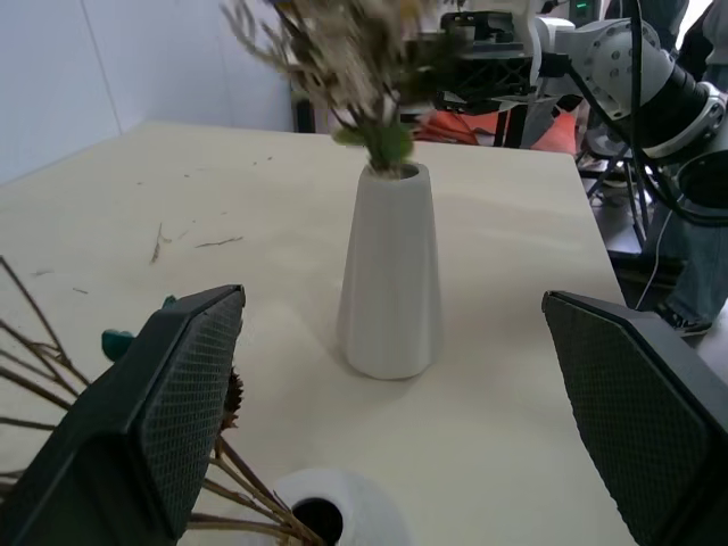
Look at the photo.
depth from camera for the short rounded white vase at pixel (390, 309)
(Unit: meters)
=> Looks like 0.291 m.
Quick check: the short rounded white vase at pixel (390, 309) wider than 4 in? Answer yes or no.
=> No.
